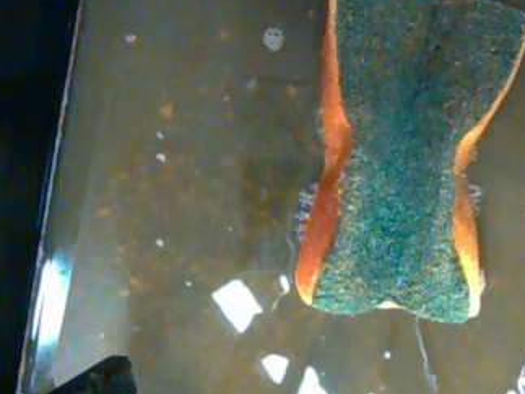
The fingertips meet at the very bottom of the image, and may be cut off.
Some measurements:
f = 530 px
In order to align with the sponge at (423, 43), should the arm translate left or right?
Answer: Right, that's it.
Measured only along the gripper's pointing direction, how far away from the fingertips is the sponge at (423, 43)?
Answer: It's 6.5 centimetres.
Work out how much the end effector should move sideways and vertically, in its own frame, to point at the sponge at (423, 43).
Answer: Move the gripper 2.1 centimetres right and 4.9 centimetres up.
